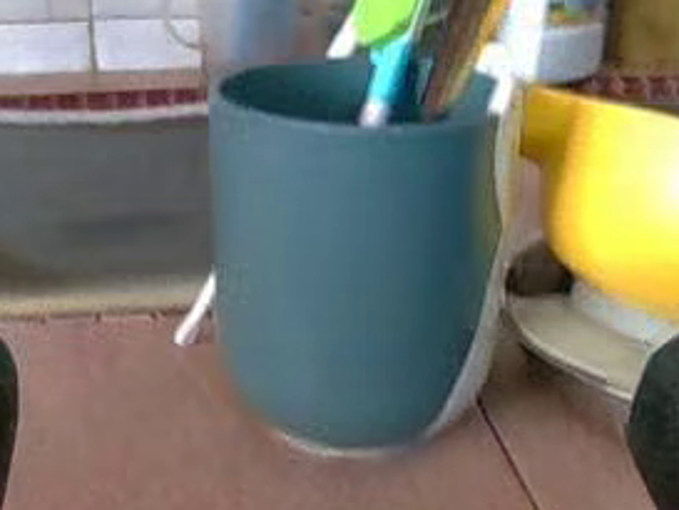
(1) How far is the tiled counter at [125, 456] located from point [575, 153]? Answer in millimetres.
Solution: 150 mm
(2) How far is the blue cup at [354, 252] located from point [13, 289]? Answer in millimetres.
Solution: 498 mm
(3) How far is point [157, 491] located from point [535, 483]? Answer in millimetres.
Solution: 102 mm
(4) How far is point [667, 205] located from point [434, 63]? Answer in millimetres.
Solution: 69 mm
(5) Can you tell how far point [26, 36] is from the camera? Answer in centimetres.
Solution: 71.4 cm
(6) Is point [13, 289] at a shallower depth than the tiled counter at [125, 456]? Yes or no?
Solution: no
